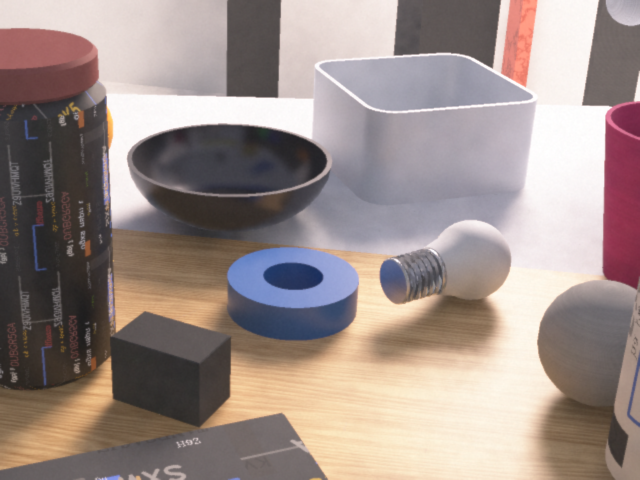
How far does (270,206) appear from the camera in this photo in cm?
61.5

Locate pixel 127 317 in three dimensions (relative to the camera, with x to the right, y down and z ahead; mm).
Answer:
(-100, 40, 551)

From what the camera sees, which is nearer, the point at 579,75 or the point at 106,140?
the point at 106,140

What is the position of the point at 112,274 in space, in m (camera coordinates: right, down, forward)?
(-0.097, 0.016, 0.497)

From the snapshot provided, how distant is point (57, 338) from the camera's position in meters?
0.473

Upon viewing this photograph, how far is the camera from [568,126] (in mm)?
871

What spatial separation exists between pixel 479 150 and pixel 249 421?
32.5 cm

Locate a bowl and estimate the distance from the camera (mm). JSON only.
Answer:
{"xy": [229, 172], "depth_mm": 713}

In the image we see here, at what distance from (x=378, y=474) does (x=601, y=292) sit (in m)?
0.130

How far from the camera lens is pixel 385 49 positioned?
3643 mm

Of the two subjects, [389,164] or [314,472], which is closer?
[314,472]

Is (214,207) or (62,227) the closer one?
(62,227)

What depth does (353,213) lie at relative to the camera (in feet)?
2.264

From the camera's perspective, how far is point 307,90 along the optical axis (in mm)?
3758

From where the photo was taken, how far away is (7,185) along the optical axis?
1.433ft

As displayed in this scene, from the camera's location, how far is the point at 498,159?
0.721 m

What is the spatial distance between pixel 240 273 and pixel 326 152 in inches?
5.68

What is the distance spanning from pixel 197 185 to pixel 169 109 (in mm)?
181
